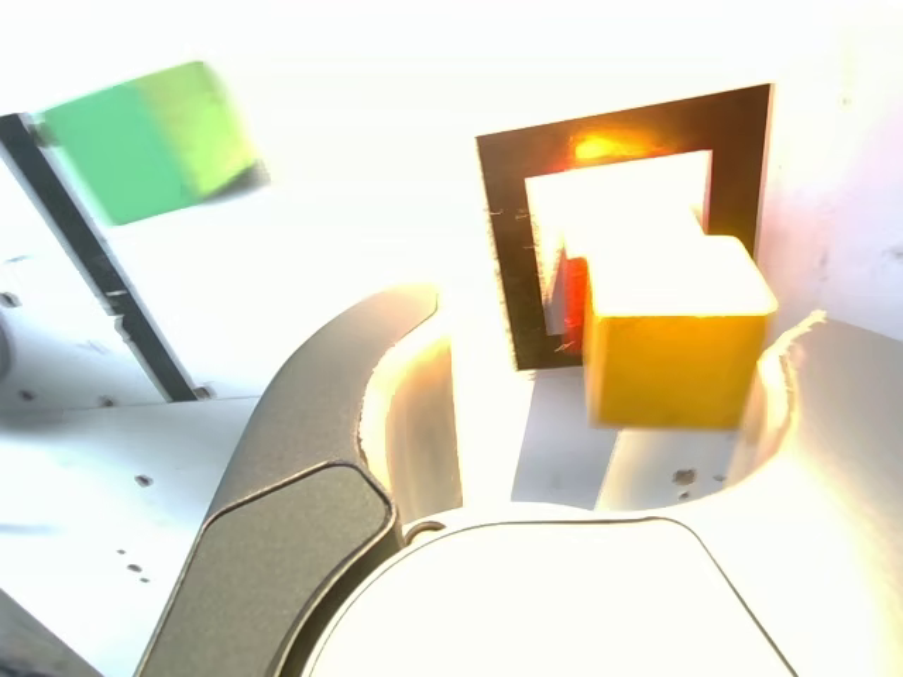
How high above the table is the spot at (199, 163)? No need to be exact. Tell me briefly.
Measured up from the table, the spot at (199, 163) is at 3 centimeters.
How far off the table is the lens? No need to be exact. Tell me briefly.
The camera is 20 centimeters above the table.
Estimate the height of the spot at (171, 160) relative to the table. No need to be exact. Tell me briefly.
Measured up from the table, the spot at (171, 160) is at 4 centimeters.
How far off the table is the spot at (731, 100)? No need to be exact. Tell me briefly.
The spot at (731, 100) is 0 centimeters above the table.
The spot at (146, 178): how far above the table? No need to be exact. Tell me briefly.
Measured up from the table, the spot at (146, 178) is at 4 centimeters.
